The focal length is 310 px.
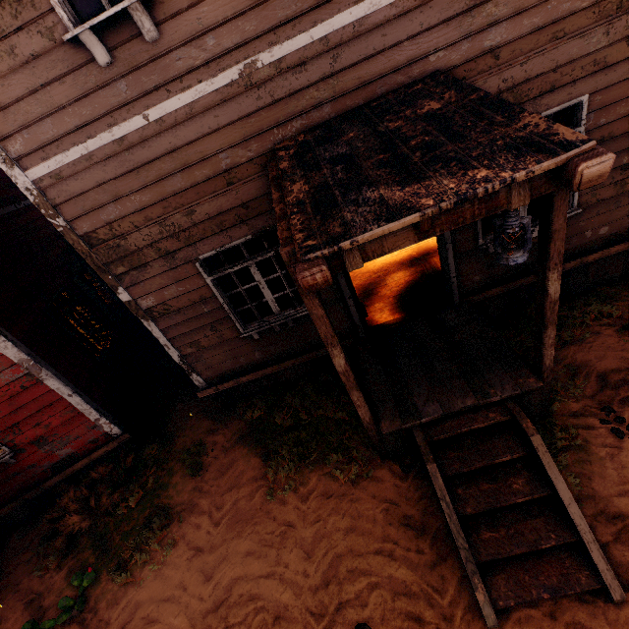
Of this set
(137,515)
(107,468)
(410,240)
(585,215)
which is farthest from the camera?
(107,468)

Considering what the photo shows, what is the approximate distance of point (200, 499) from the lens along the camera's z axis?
5.02 metres

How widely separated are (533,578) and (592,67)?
5618mm

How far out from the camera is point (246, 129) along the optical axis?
3.70 meters

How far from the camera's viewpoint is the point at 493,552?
10.7 ft

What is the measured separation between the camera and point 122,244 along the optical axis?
432 centimetres

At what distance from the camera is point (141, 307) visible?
4902mm

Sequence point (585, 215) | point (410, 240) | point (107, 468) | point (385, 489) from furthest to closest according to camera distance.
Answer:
point (107, 468), point (585, 215), point (385, 489), point (410, 240)

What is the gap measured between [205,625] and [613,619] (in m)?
4.24

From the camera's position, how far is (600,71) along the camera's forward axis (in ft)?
12.1

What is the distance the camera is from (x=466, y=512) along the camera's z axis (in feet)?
11.4

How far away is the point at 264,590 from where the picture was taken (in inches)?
152

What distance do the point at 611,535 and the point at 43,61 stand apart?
7639 mm

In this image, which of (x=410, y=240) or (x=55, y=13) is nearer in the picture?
(x=410, y=240)

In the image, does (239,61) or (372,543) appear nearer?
(239,61)

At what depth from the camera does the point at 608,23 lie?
3428 mm

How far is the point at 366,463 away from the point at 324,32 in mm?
5322

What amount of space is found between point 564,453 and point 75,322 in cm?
877

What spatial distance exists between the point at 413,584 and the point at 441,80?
5538mm

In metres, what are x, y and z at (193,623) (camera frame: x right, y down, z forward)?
(-1.48, 3.76, 3.83)

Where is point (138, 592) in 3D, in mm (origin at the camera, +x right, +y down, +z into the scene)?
(-2415, 3800, 4305)

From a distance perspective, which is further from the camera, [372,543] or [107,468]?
[107,468]

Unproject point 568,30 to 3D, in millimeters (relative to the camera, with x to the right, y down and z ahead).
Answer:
(2789, -3113, 3453)
